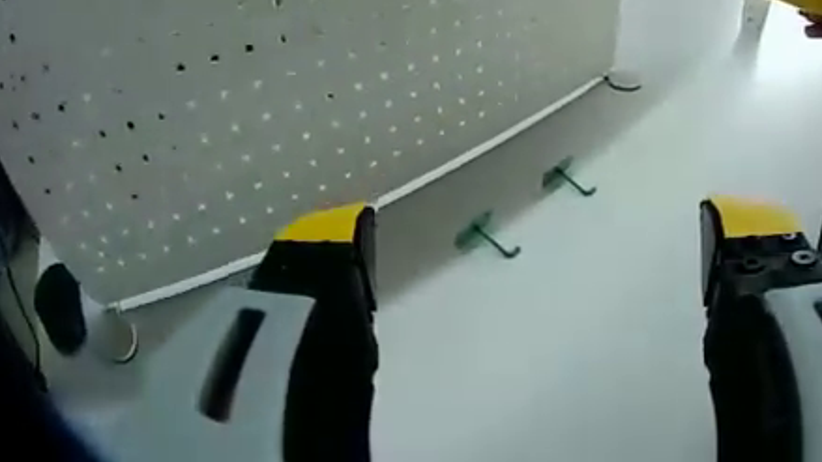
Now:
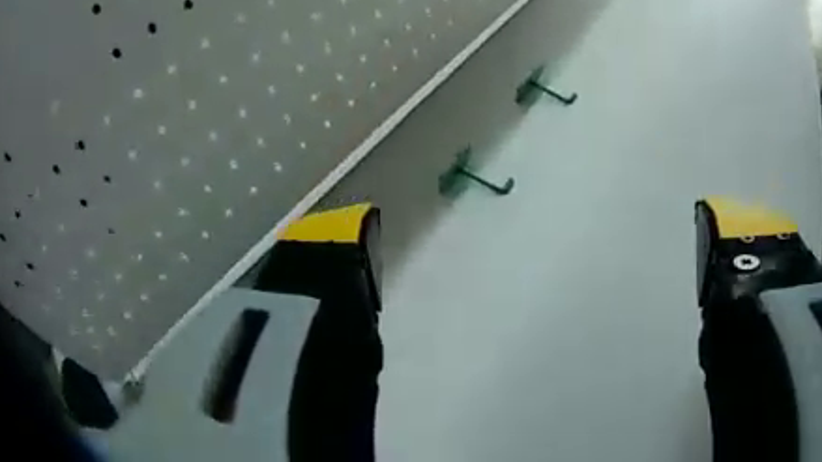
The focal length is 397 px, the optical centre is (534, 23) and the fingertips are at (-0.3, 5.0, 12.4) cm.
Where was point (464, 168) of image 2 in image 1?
[482, 228]
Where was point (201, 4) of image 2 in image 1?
[259, 51]
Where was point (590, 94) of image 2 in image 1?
[610, 190]
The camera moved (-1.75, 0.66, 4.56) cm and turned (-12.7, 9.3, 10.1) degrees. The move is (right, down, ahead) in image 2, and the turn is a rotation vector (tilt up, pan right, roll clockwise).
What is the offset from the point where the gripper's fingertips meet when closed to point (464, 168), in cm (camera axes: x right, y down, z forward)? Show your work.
Same point in image 1: (482, 228)
Lens distortion: too large to triangulate
Estimated depth ≈ 28.2 cm
Right of the camera ≈ -5.3 cm
Down from the camera ≈ 10.9 cm
Offset = (right, down, depth) - fingertips = (-5.3, 10.9, 28.2) - (-0.3, 5.0, 12.4) = (-5.0, 5.9, 15.8) cm
Is that point where the fingertips would close? no
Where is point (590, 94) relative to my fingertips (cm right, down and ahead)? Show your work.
Same point in image 1: (610, 190)
Lens distortion: too large to triangulate
Estimated depth ≈ 34.7 cm
Right of the camera = (x - centre x) * depth / focal length = (590 - 534) * 34.7 / 397 = 4.9 cm
Down from the camera = (y - centre y) * depth / focal length = (94 - 23) * 34.7 / 397 = 6.2 cm
Offset = (right, down, depth) - fingertips = (4.9, 6.2, 34.7) - (-0.3, 5.0, 12.4) = (5.2, 1.2, 22.3) cm
Is that point where the fingertips would close? no
